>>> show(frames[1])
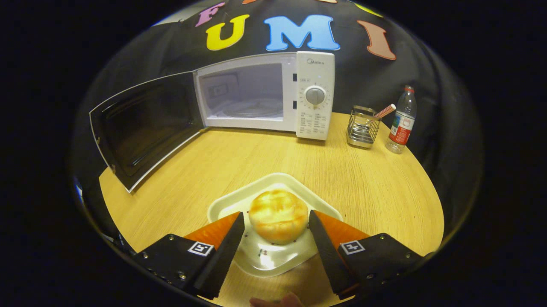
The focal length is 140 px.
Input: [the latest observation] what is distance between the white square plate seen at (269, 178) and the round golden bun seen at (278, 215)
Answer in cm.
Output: 10.7 cm.
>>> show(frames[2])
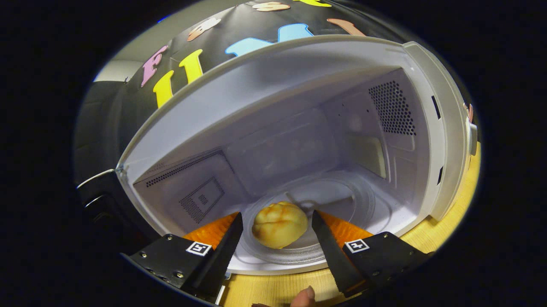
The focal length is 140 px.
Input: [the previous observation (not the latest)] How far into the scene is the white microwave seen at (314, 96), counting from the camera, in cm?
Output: 24.9 cm.
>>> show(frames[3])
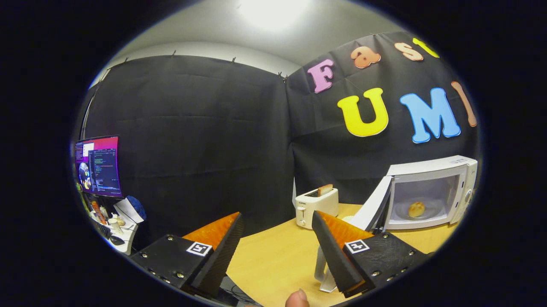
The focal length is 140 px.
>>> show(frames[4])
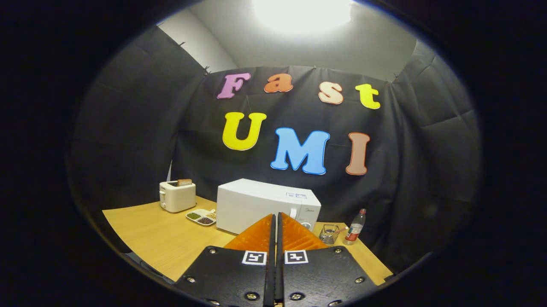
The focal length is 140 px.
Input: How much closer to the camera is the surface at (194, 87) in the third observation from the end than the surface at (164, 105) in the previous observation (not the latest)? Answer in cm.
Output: 51.5 cm.
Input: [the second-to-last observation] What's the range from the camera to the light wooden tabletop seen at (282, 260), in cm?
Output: 30.1 cm.
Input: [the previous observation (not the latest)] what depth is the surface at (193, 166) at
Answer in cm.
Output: 68.6 cm.
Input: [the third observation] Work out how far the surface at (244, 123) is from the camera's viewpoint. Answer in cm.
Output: 89.9 cm.
